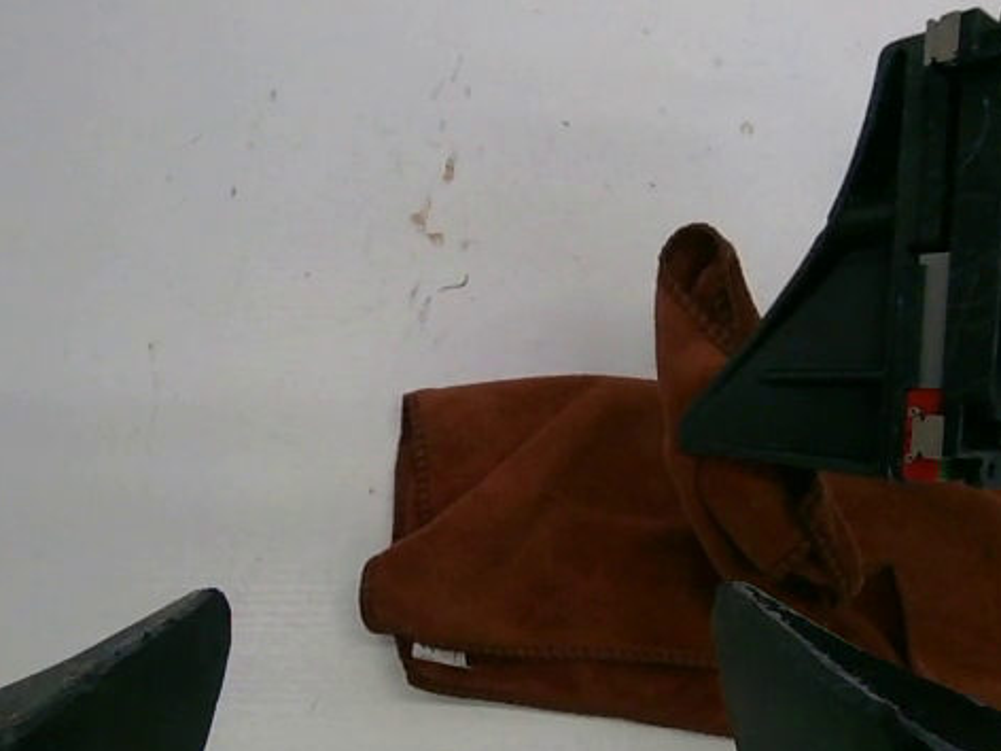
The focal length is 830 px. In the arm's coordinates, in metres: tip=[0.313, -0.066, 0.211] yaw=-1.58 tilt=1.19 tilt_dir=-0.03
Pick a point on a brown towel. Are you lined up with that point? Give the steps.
Brown towel: at (554, 563)
Where the gripper would land, going straight down: (466, 691)
Offset right in the picture ≈ 0.036 m
Offset up in the picture ≈ 0.051 m
Picture right, in the arm's axes = (cos(yaw), sin(yaw)) = (cos(-1.58), sin(-1.58)) = (-0.009, -1.000)
Picture up, in the arm's axes = (-sin(yaw), cos(yaw)) = (1.000, -0.009)
Move = offset right · picture right + offset up · picture up = 0.036 · (-0.009, -1.000) + 0.051 · (1.000, -0.009) = (0.051, -0.036) m
Goal = tip + move = (0.313, -0.066) + (0.051, -0.036) = (0.364, -0.102) m
Distance to move = √(0.051² + (-0.036)²) = 0.062 m
Lined up (within 0.02 m)? 0.062 ≥ 0.02, so no
